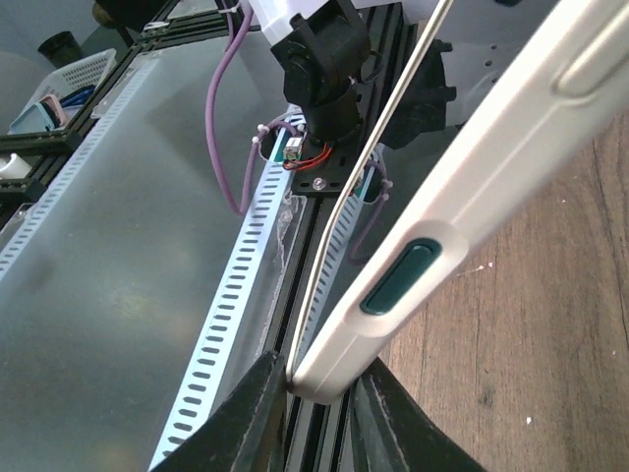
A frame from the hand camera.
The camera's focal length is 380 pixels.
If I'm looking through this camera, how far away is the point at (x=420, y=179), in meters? 0.404 meters
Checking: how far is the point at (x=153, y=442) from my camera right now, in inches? 12.7 inches
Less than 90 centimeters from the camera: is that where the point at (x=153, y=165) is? yes
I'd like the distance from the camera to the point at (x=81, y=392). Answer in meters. 0.372 meters
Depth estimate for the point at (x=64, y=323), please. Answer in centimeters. 43.0 centimeters
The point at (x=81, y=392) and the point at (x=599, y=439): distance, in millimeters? 431 millimeters
